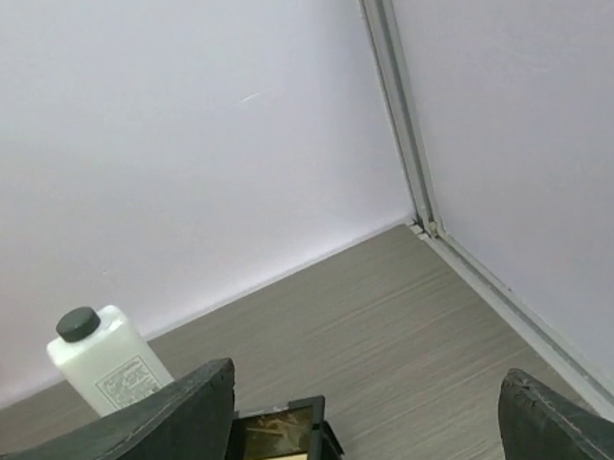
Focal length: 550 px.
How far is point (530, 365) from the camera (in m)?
0.530
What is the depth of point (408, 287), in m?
0.680
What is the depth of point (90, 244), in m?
0.681
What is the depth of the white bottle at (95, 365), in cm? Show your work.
Real span ≈ 7.1 cm
Edges: (71, 384), (137, 333)
Span in pixels = √((137 − 71)² + (384 − 333)²) = 83 px
Distance = focal length × real span ÷ span in pixels = 550 × 7.1 ÷ 83 = 47.0 cm
